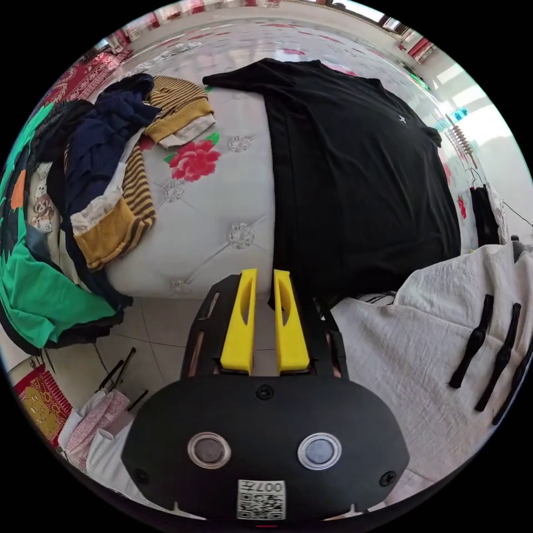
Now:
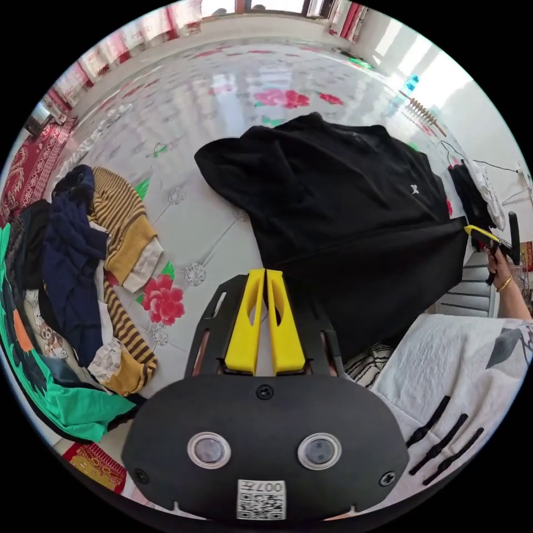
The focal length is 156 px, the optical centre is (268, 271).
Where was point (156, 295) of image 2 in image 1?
[190, 154]
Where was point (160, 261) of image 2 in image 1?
[208, 130]
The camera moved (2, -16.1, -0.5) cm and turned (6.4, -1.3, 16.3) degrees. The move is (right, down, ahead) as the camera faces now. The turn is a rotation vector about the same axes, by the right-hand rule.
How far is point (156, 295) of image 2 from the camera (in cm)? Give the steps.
Same point in image 1: (190, 154)
Lens distortion: too large to triangulate
Estimated depth ≈ 21.7 cm
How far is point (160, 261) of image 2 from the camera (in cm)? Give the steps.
Same point in image 1: (208, 130)
Lens distortion: too large to triangulate
Estimated depth ≈ 22.0 cm
